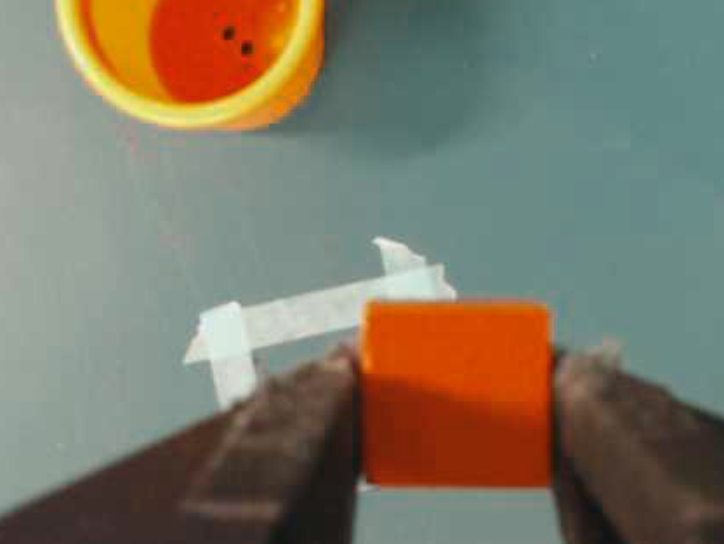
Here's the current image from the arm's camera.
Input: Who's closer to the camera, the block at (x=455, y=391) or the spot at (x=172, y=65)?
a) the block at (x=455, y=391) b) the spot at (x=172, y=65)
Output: a)
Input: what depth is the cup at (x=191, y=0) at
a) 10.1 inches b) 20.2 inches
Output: a)
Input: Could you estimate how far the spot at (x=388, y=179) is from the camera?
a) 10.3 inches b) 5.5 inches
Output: a)
